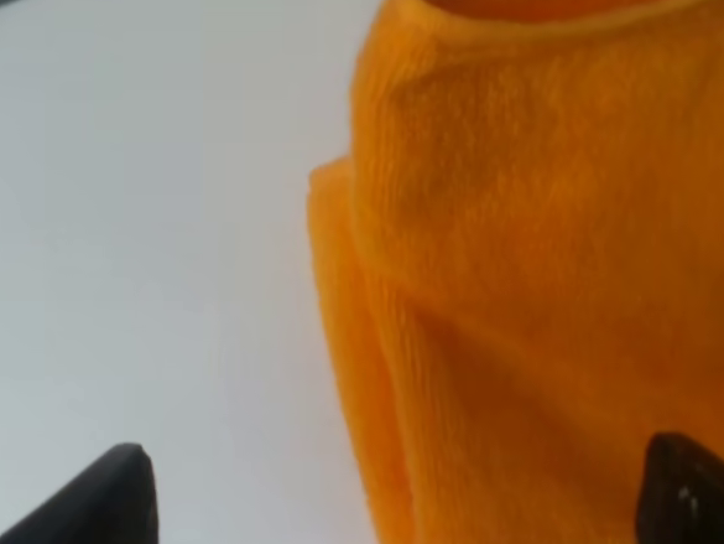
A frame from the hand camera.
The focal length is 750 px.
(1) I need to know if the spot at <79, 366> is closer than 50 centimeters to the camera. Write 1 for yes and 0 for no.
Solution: 1
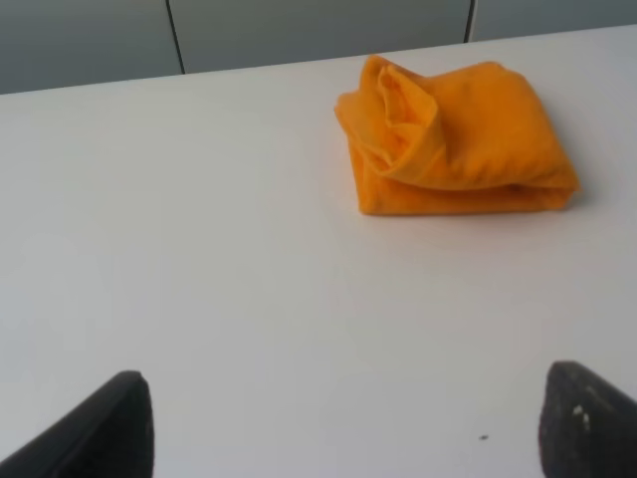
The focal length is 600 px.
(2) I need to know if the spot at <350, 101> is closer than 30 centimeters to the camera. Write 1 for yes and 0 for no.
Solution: 0
